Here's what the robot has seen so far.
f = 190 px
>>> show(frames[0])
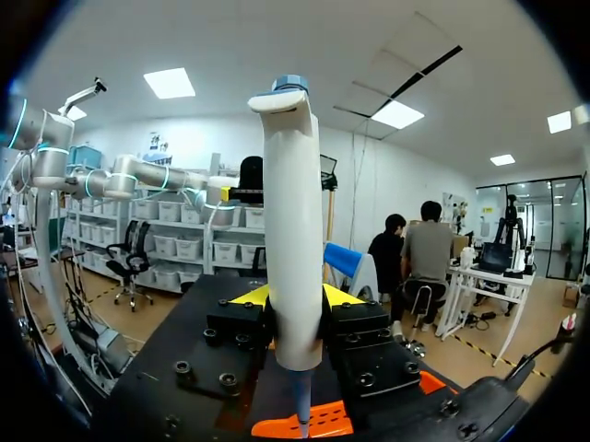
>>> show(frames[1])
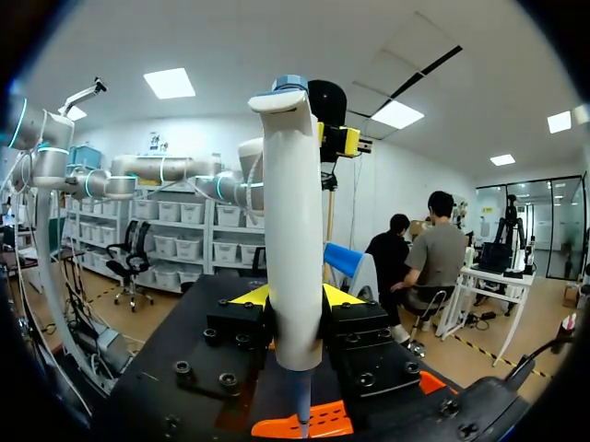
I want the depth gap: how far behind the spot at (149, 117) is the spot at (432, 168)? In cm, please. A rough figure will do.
122
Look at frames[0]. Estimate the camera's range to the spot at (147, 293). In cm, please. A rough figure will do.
178
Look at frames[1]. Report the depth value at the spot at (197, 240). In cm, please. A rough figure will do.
207
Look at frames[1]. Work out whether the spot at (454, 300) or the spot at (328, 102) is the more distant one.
spot at (454, 300)
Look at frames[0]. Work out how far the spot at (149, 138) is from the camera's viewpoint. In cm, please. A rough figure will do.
231
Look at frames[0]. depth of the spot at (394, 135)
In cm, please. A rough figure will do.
288
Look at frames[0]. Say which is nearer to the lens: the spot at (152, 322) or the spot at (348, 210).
spot at (152, 322)
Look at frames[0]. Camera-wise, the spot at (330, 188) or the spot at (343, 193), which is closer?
spot at (330, 188)
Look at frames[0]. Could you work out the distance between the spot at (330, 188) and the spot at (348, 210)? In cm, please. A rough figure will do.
69
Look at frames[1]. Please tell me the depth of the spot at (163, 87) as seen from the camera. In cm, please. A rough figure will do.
156
